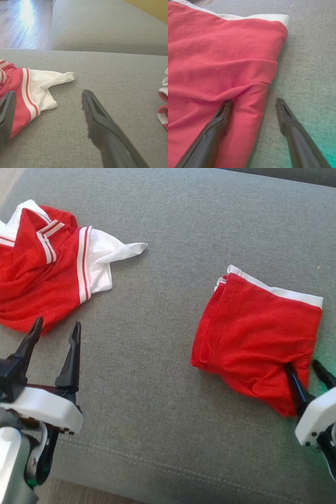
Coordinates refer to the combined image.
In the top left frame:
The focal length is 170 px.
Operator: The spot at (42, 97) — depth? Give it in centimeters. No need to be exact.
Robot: 27 cm.
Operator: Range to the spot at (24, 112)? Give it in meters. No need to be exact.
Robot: 0.22 m.
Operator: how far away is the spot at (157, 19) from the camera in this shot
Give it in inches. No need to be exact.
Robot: 37 in.
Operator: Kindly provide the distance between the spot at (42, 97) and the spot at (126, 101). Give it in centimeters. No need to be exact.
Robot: 14 cm.
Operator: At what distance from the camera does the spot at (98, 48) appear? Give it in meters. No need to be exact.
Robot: 0.64 m.
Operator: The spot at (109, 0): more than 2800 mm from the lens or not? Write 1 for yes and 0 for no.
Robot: 0
